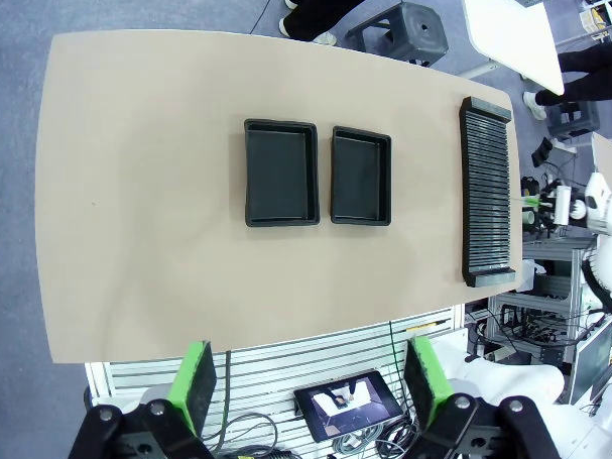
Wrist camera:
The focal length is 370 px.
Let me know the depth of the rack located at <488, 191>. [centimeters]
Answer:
86 centimetres
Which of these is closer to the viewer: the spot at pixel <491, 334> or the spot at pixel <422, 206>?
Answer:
The spot at pixel <422, 206>
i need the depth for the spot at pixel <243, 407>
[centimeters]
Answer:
78 centimetres
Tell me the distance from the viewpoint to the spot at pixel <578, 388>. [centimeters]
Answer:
139 centimetres
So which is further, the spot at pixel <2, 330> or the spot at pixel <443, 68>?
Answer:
The spot at pixel <443, 68>
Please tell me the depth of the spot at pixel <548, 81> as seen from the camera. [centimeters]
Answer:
108 centimetres
